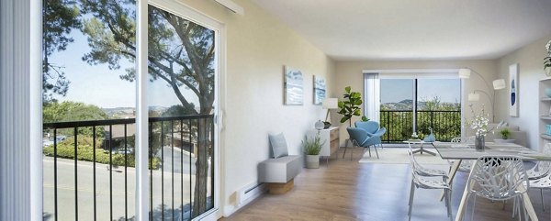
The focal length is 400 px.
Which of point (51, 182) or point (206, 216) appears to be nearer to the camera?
point (51, 182)

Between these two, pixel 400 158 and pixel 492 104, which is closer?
pixel 400 158

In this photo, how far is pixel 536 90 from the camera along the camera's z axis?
23.6 ft

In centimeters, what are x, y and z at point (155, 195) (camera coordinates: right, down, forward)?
(-88, 63, 292)

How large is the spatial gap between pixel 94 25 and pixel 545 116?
7338mm

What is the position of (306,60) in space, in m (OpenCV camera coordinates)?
(0.57, -0.94, 7.37)

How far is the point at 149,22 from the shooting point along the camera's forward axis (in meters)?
2.82

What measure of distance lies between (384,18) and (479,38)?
269cm

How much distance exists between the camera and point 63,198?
7.02 ft

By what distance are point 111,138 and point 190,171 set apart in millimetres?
1060

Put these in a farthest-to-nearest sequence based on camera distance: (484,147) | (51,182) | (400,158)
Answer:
(400,158)
(484,147)
(51,182)

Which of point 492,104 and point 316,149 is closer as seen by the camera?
point 316,149

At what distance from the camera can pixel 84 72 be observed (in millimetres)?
2201

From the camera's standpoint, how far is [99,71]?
2318mm

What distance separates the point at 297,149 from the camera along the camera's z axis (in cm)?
664

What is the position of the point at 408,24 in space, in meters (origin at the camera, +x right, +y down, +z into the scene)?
(1.92, -1.25, 5.73)

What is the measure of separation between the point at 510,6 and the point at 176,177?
4.30 metres

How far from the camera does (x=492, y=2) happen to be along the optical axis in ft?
14.8

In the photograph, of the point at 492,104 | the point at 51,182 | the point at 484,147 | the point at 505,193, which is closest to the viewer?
the point at 51,182

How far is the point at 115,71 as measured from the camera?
246 cm

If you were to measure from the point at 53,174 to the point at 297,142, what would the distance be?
194 inches

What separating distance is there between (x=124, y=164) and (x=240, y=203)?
71.4 inches

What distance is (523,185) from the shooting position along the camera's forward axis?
11.3 feet
